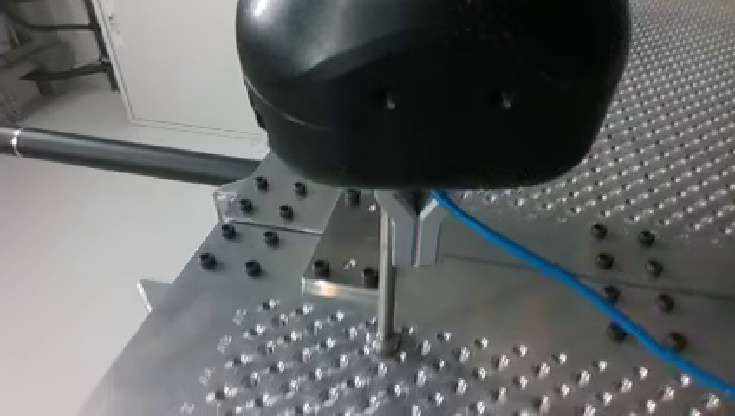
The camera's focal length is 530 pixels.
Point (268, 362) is 0.000 m above the work surface.
